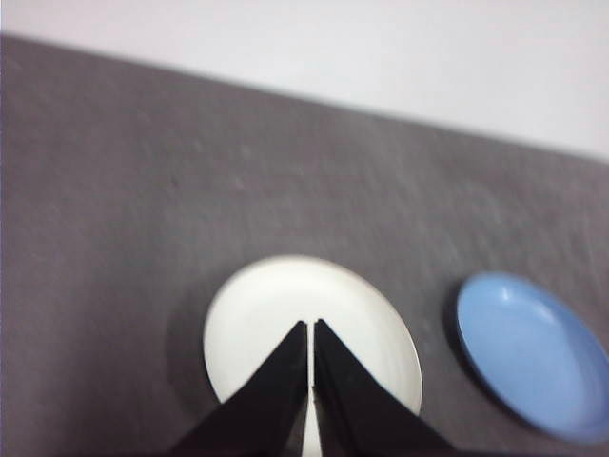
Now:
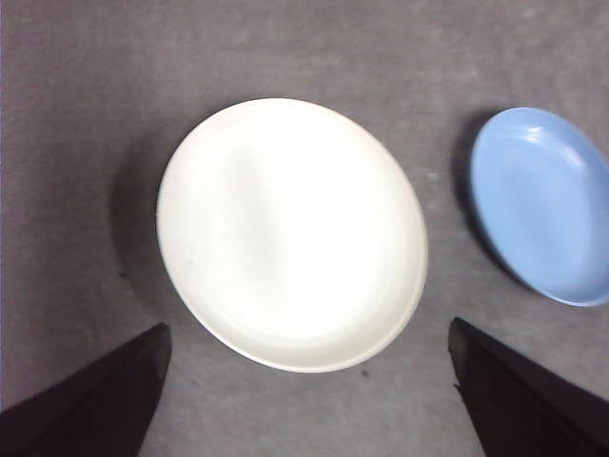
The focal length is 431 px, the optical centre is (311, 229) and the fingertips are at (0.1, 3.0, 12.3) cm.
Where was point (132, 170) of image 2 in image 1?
[180, 317]
